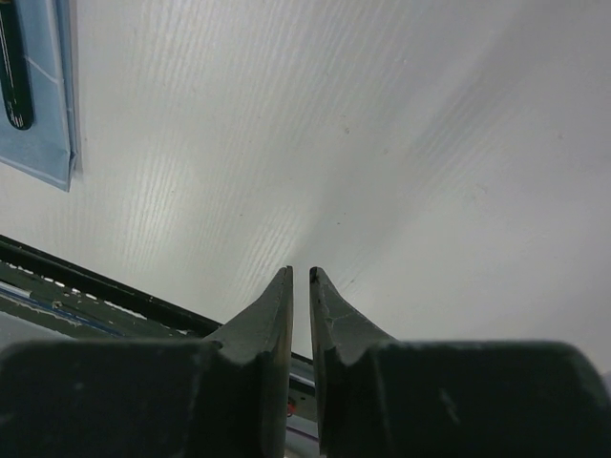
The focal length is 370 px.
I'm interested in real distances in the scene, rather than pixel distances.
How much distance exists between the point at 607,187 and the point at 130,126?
11.26 inches

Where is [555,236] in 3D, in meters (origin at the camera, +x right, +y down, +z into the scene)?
(0.158, 0.004, 0.233)

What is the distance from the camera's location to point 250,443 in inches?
2.56

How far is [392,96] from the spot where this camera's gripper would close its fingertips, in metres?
0.108

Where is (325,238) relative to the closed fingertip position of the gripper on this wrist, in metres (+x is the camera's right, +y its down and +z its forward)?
(0.016, -0.011, 0.123)

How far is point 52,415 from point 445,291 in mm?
288

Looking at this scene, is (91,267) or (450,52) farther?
(91,267)

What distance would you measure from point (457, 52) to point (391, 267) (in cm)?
15.3

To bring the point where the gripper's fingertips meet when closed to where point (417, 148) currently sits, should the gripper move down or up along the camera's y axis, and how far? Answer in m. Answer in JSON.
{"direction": "up", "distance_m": 0.063}

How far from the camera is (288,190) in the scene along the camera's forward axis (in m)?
0.248

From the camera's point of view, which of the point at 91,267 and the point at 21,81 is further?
the point at 91,267

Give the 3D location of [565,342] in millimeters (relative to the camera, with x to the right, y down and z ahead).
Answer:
(212, 91, 300)

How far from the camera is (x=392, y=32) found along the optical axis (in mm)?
174

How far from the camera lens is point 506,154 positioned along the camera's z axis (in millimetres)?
203

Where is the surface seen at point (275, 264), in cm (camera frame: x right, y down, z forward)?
(-2.4, 2.8, 30.3)

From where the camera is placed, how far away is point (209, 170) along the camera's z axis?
0.250 metres

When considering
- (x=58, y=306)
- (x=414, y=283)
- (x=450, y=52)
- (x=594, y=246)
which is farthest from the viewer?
(x=58, y=306)

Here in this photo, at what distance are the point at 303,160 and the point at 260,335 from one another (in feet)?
0.537

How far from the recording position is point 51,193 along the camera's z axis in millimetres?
297

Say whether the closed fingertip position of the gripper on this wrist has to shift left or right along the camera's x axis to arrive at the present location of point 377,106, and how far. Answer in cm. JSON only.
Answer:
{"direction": "right", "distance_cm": 4.0}

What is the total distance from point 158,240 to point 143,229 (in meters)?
0.015

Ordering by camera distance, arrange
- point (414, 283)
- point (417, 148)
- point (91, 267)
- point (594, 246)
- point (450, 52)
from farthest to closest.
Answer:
1. point (91, 267)
2. point (414, 283)
3. point (594, 246)
4. point (417, 148)
5. point (450, 52)

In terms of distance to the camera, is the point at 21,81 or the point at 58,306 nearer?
the point at 21,81

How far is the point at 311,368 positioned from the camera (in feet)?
1.422

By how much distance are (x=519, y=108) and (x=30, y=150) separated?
0.307 metres

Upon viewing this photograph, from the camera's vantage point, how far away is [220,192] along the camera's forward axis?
0.261 metres

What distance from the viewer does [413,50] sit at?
0.177 metres
